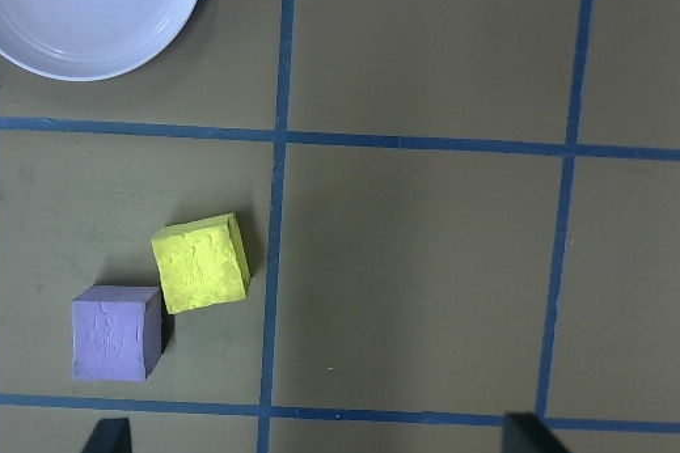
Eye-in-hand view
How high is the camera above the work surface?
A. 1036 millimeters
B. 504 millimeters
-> B
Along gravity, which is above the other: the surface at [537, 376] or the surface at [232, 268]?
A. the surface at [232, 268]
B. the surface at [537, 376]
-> A
